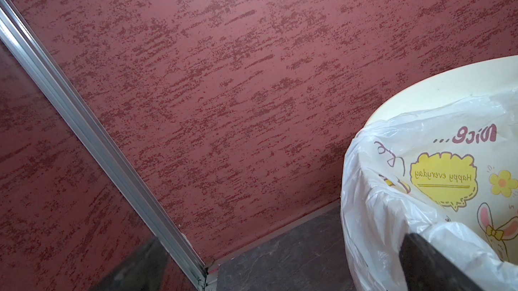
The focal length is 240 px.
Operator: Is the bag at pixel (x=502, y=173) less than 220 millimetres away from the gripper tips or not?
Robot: No.
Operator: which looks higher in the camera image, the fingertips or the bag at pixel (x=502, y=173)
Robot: The bag at pixel (x=502, y=173).
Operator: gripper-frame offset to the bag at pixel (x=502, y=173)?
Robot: Right: 290 millimetres; down: 126 millimetres; forward: 186 millimetres.
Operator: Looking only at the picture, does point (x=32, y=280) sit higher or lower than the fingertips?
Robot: Lower.
